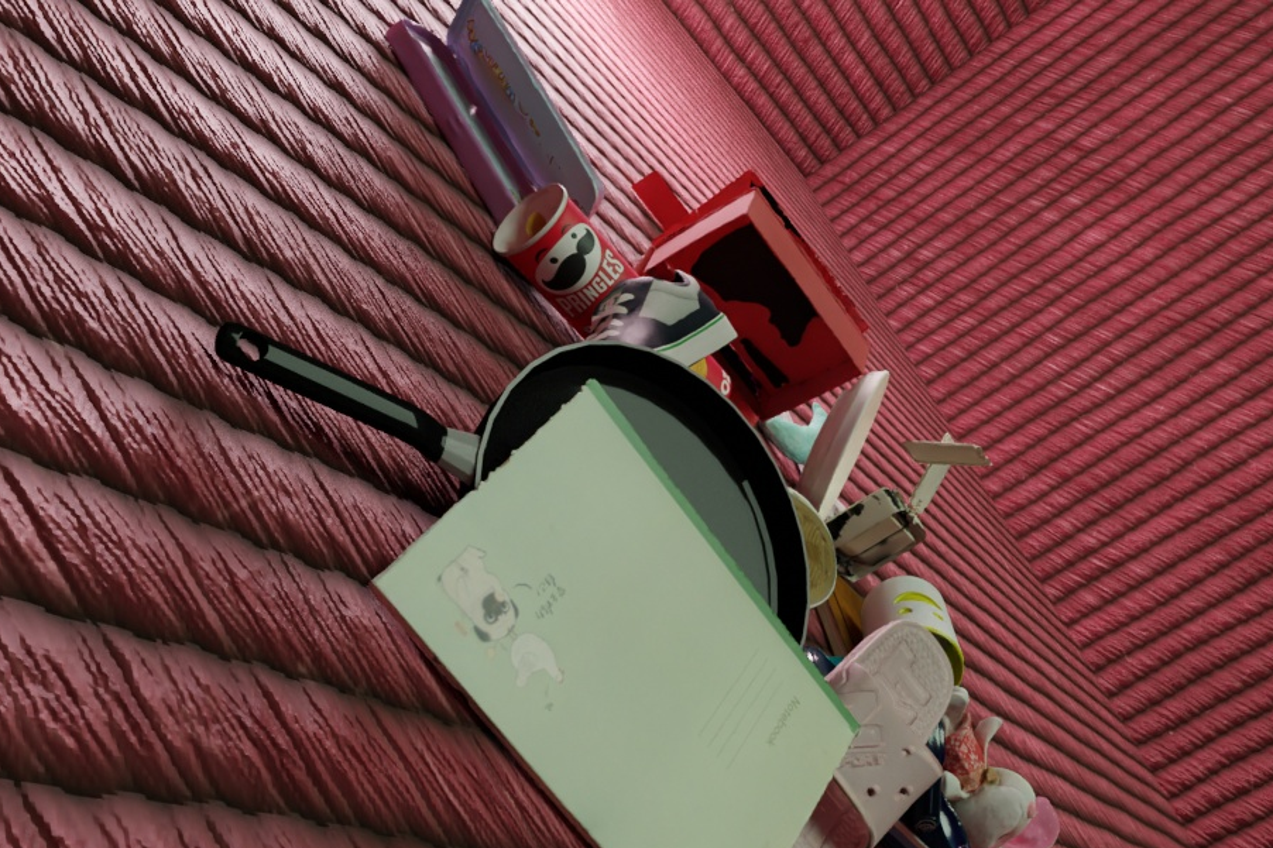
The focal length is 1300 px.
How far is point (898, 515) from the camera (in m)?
1.264
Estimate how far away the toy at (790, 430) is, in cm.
141.6
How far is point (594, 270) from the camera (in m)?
0.990
